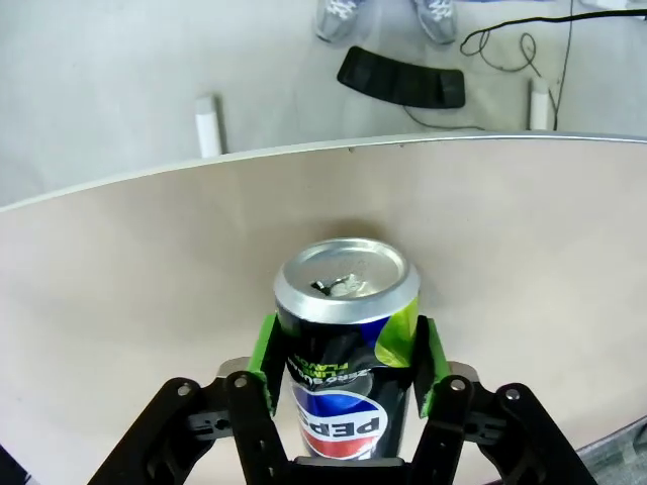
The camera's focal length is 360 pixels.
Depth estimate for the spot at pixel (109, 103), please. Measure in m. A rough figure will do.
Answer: 0.66 m.
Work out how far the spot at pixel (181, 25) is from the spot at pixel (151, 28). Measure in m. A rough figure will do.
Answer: 0.07 m.
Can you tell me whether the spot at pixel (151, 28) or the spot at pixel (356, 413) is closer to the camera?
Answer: The spot at pixel (356, 413).
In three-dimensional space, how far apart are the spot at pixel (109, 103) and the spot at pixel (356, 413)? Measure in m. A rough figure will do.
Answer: 0.85 m.
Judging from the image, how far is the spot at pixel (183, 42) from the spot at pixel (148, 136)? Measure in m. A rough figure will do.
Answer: 0.22 m.
